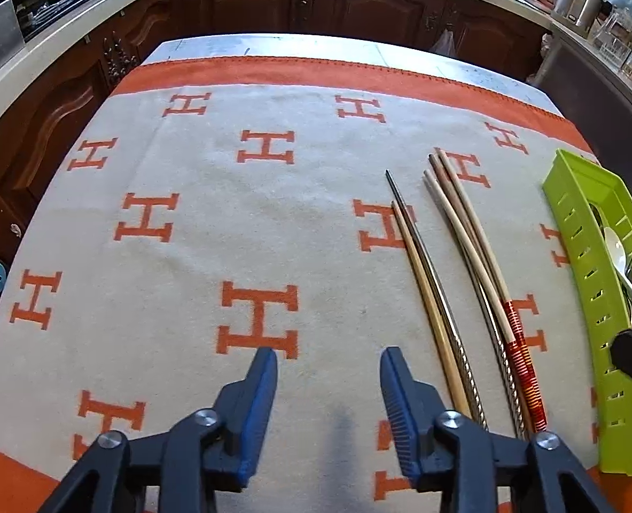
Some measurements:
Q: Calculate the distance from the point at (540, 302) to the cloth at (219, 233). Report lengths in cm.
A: 24.1 centimeters or so.
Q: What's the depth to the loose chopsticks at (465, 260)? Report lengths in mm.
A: Depth: 220 millimeters.
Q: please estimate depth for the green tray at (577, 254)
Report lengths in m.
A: Around 0.220 meters.
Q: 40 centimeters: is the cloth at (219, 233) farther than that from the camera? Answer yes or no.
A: no
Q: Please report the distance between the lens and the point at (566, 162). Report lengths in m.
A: I'd say 0.236 meters.
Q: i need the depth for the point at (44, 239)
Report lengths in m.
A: Depth: 0.201 meters.
